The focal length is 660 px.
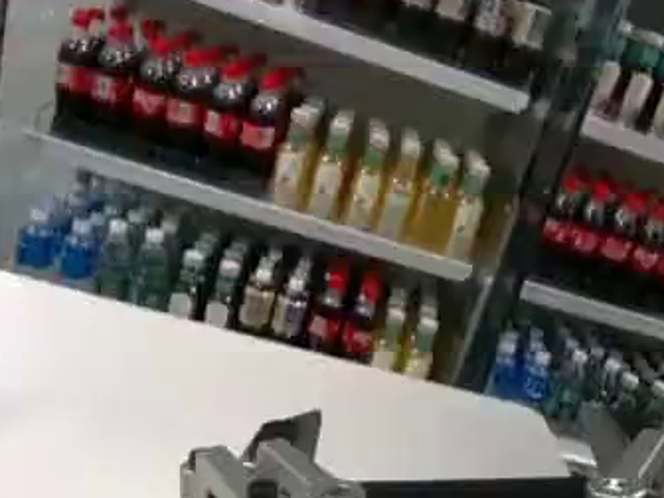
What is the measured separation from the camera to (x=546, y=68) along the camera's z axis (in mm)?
1201

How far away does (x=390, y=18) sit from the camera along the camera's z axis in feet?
4.25

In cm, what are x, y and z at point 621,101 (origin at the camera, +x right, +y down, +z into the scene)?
(59.0, -30.3, 127.6)

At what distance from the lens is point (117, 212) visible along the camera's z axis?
1.50m

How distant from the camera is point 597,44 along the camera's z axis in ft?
3.64

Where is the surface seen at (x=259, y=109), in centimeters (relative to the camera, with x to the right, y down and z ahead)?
(-13.1, -26.5, 131.0)

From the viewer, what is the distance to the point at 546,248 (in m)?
1.33

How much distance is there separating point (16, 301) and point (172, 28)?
1.11 meters

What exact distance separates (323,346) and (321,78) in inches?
25.40

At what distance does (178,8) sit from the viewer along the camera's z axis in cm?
157.4

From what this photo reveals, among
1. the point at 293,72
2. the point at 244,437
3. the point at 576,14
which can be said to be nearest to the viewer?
the point at 244,437

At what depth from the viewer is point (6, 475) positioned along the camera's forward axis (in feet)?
1.30

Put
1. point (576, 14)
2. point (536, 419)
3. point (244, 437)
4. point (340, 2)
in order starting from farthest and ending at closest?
point (340, 2) → point (576, 14) → point (536, 419) → point (244, 437)

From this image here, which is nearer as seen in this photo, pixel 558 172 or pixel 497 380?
pixel 558 172

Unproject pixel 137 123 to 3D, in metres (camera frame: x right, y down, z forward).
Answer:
(-0.365, -0.239, 1.349)

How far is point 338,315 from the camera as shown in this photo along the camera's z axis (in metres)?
1.39

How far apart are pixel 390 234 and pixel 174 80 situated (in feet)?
1.65

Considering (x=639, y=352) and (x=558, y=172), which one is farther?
(x=639, y=352)

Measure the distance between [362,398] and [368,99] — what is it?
1155 mm

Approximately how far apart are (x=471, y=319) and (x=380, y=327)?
0.710 feet

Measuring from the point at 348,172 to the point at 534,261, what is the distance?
16.81 inches

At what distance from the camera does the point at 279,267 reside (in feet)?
4.82
